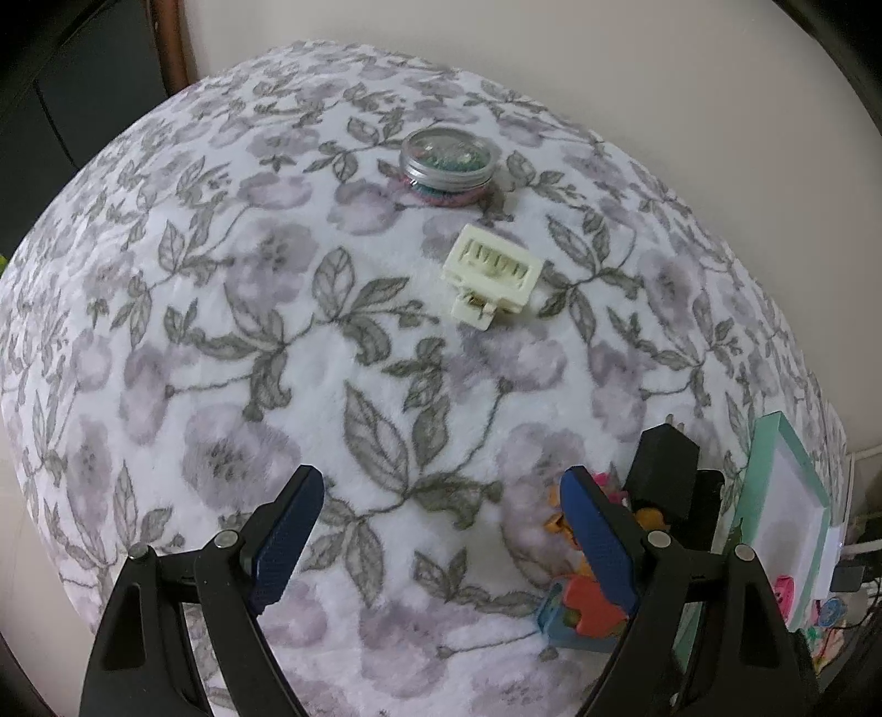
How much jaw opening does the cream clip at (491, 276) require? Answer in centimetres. 5.0 centimeters
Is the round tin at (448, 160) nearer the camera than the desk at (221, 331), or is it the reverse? the desk
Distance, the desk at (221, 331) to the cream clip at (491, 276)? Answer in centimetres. 15.9 centimeters
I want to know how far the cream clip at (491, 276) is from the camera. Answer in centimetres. 17.9 centimeters
